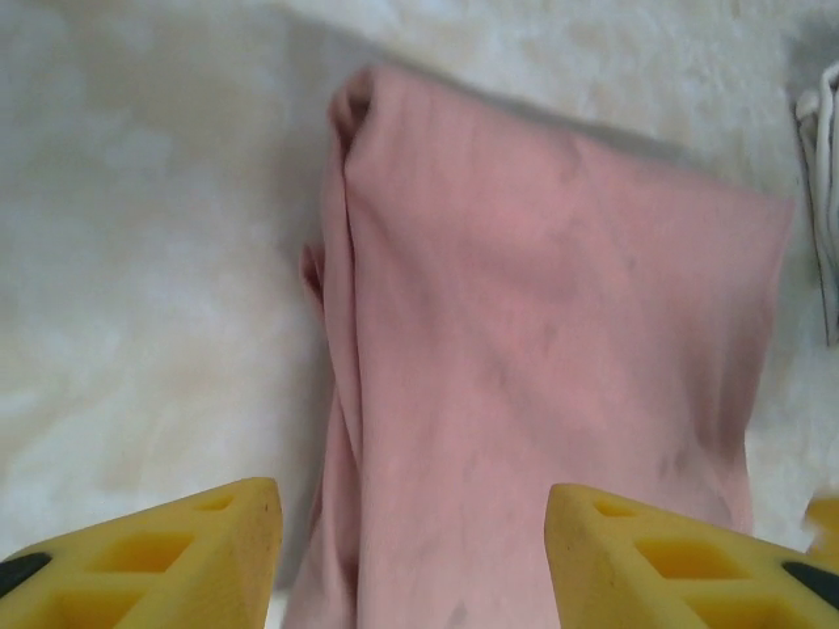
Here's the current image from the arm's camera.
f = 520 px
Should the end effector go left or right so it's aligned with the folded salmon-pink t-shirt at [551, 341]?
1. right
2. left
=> 1. right
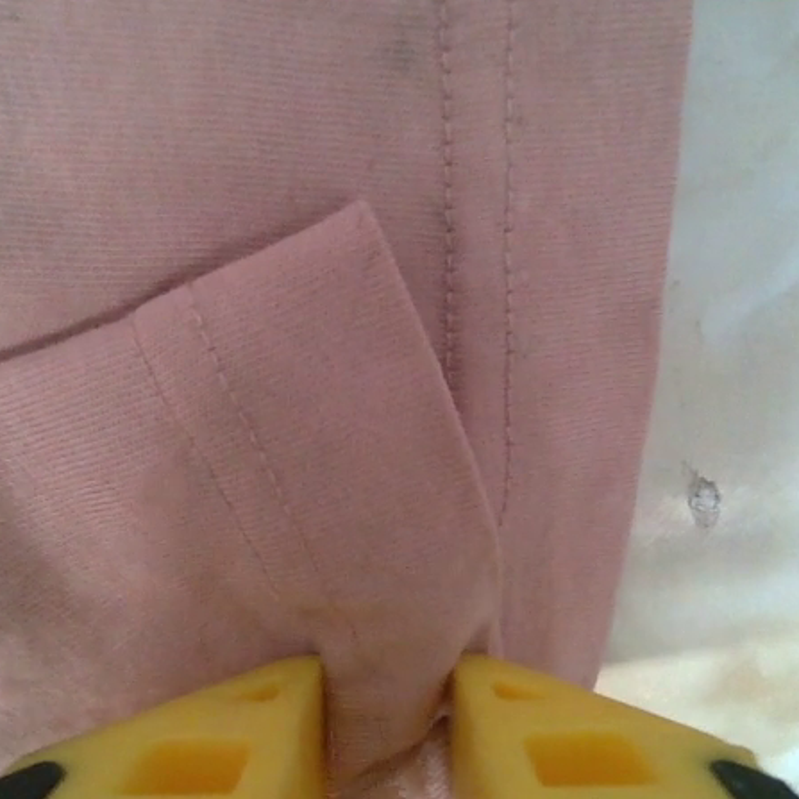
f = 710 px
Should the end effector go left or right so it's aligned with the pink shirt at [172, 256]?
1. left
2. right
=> 1. left
